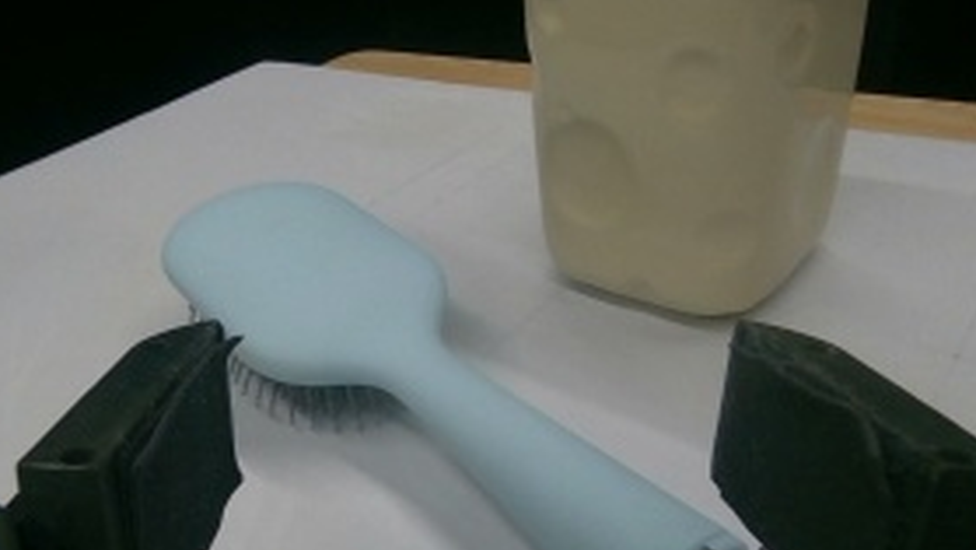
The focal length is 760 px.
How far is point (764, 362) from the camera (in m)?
0.091
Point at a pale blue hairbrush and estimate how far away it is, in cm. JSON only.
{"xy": [411, 390], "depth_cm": 20.2}
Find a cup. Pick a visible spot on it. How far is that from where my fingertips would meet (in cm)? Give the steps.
Where the fingertips would meet: at (475, 398), depth: about 11.2 cm
Cup: at (690, 106), depth: about 20.1 cm
Forward = object depth - fingertip depth = 20.1 - 11.2 = 8.9 cm
Right of the fingertips: about 6.4 cm
Down from the fingertips: about -7.2 cm
Distance = sqrt(forward^2 + right^2 + down^2) = sqrt(8.9^2 + 6.4^2 + (-7.2)^2) = 13.1 cm
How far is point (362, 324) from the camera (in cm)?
21.5
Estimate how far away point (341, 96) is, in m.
0.503
